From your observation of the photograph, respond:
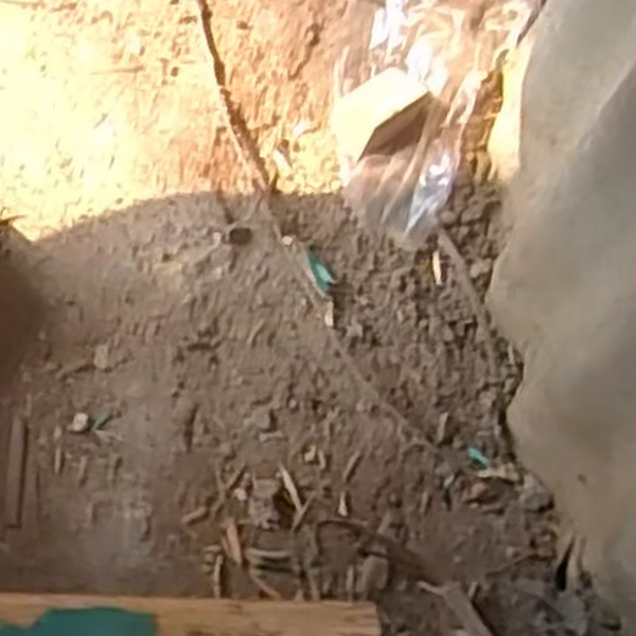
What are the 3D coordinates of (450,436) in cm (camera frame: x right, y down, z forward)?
(6.6, 5.9, 53.7)

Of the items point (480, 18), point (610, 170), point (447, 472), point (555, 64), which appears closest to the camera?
point (610, 170)

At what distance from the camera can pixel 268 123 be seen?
1.876 ft

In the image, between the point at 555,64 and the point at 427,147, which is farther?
the point at 427,147

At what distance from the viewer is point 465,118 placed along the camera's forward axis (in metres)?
0.57

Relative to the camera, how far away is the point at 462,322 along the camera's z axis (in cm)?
56.0

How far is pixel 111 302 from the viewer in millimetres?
514

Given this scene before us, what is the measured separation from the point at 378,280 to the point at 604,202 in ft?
0.51

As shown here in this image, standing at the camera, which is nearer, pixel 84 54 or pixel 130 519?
pixel 130 519

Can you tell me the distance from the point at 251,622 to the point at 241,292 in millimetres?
170

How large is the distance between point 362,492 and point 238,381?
0.08 metres

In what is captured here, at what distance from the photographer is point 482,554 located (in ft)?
1.70

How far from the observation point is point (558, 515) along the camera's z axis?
524 millimetres

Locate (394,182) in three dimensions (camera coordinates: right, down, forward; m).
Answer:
(0.042, -0.075, 0.571)

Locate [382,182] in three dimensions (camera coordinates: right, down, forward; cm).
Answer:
(3.5, -7.5, 56.9)

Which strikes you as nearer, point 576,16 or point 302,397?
point 576,16

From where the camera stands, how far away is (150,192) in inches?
21.15

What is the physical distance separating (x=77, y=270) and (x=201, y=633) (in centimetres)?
18.8

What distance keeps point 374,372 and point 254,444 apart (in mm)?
74

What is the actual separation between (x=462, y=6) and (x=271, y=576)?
0.34 metres

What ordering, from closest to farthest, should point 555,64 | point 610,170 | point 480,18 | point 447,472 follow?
point 610,170, point 555,64, point 447,472, point 480,18

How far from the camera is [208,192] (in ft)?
1.79

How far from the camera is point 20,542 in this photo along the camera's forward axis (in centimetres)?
47.7
